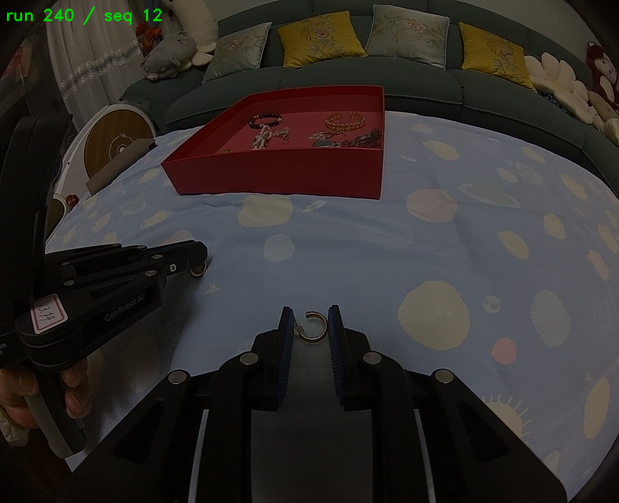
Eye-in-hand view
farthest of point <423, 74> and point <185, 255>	point <423, 74>
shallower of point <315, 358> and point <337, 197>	point <315, 358>
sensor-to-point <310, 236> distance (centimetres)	18
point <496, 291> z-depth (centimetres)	13
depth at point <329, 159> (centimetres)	18
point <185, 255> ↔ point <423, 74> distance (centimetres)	96
